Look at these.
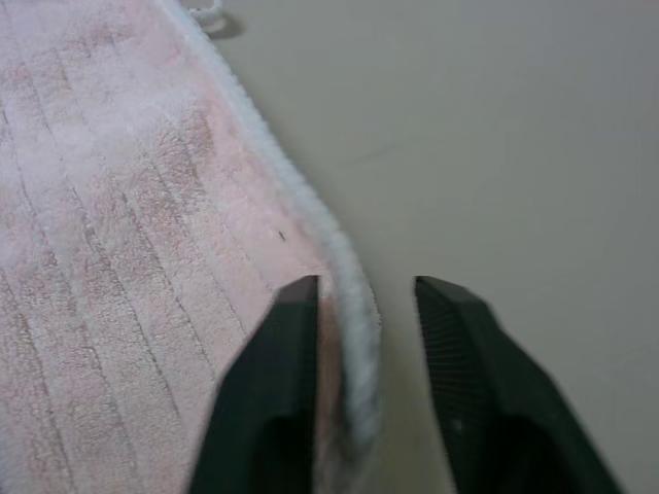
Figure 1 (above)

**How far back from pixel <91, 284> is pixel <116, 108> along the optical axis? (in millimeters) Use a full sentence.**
Measured from the camera, pixel <116, 108> sits behind pixel <91, 284> by 32 millimetres.

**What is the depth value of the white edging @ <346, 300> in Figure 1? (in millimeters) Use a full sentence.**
Along the camera's viewing axis, the white edging @ <346, 300> in Figure 1 is 85 millimetres out.

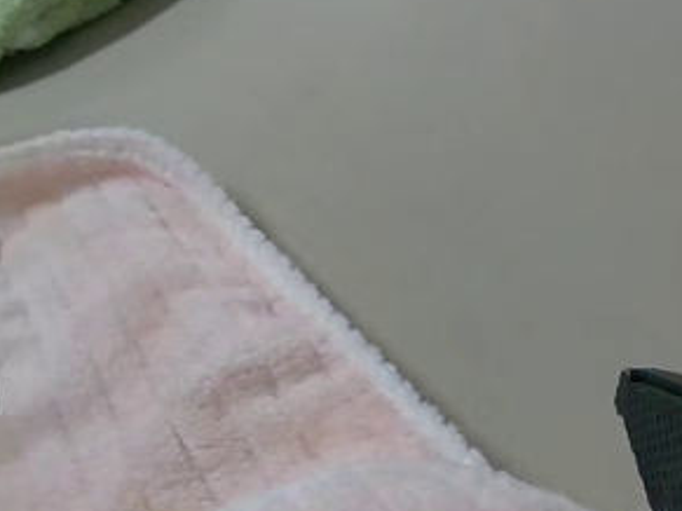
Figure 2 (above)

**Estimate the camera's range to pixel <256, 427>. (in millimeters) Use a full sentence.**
The depth of pixel <256, 427> is 198 millimetres.

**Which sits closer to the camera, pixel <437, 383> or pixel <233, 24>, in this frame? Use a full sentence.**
Between pixel <437, 383> and pixel <233, 24>, the one more in the foreground is pixel <437, 383>.

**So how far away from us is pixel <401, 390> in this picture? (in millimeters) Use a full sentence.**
The range from the camera to pixel <401, 390> is 197 millimetres.

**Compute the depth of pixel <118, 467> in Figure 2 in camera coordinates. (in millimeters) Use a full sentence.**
The image puts pixel <118, 467> in Figure 2 at a depth of 196 millimetres.

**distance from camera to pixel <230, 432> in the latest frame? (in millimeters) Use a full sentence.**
Pixel <230, 432> in the latest frame appears at a camera distance of 199 millimetres.

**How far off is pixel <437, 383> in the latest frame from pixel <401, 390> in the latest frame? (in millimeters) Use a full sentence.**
The estimated distance from pixel <437, 383> in the latest frame to pixel <401, 390> in the latest frame is 10 millimetres.

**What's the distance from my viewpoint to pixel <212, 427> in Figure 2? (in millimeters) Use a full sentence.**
The estimated depth of pixel <212, 427> in Figure 2 from the camera is 200 millimetres.

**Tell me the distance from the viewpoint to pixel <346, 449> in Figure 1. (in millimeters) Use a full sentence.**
Pixel <346, 449> in Figure 1 appears at a camera distance of 74 millimetres.

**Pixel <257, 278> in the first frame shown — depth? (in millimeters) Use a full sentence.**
Pixel <257, 278> in the first frame shown lies at roughly 108 millimetres from the camera.

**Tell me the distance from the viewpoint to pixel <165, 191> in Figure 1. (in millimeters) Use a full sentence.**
Pixel <165, 191> in Figure 1 lies at roughly 123 millimetres from the camera.

